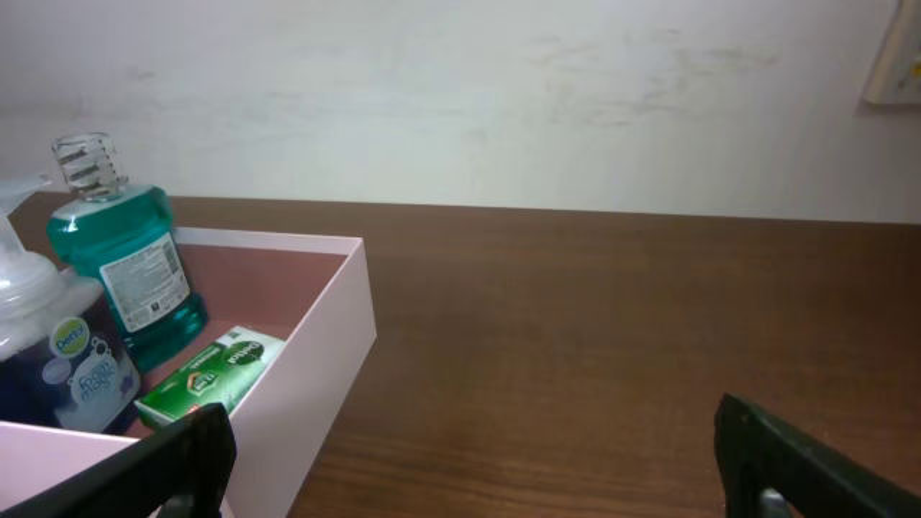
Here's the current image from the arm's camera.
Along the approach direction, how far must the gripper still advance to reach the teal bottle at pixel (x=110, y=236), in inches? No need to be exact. 9 in
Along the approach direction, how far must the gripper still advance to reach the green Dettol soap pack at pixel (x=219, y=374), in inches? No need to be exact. 7 in
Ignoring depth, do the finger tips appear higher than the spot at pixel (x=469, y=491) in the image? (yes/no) yes
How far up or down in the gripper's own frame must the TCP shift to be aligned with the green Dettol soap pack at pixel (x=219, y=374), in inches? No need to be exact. 5 in down
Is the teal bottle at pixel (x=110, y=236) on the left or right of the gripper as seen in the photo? left
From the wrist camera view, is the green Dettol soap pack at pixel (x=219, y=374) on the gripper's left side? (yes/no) yes
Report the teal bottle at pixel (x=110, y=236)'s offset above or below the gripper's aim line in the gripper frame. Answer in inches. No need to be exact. 2 in down
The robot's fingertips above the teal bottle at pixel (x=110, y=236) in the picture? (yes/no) no
